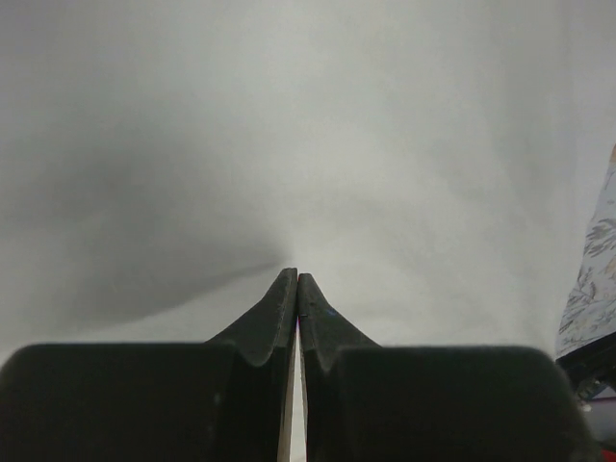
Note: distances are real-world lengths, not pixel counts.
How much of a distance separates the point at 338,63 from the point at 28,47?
0.09 meters

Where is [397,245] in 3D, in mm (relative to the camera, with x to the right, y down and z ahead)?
(47, 6, 183)

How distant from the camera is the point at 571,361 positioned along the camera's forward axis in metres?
0.36

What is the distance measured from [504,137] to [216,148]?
0.13 metres

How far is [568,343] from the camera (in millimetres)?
341

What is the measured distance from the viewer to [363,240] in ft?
0.57

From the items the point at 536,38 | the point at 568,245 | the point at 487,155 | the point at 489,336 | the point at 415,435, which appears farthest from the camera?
the point at 489,336

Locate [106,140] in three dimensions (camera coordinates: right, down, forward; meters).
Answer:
(-0.058, -0.028, 0.113)

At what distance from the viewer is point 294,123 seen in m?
0.13

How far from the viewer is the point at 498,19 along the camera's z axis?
136 millimetres

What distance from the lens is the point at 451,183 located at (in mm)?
173

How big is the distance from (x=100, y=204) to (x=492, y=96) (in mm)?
155

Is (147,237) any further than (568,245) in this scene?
No

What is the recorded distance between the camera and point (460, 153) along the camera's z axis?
0.17 m

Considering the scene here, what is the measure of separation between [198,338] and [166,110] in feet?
0.33

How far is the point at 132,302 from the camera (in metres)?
0.15

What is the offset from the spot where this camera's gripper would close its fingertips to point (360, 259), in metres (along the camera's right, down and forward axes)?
(0.030, -0.006, 0.029)

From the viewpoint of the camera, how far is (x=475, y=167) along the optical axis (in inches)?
6.82

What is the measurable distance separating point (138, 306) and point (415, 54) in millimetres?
140

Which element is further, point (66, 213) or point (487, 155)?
point (487, 155)

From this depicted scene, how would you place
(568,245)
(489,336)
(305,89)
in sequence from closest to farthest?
(305,89)
(568,245)
(489,336)

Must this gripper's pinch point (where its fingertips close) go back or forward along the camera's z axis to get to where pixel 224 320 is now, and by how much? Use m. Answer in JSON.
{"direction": "forward", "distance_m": 0.020}

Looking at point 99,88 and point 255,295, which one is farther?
point 255,295

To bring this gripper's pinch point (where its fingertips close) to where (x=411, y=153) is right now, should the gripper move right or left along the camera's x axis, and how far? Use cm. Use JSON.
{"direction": "right", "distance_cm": 4.7}

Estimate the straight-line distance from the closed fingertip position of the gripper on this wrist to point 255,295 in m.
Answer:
0.03

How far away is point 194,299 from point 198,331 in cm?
1.9

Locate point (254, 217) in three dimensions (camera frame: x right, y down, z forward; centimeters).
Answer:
(-1.8, -0.7, 14.5)
